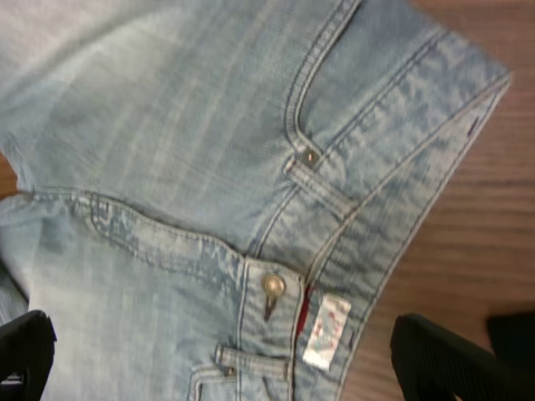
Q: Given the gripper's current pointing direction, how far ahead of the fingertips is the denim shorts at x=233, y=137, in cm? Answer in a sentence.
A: Only counting the approach direction, the denim shorts at x=233, y=137 is forward of the fingertip plane by 18.9 cm.
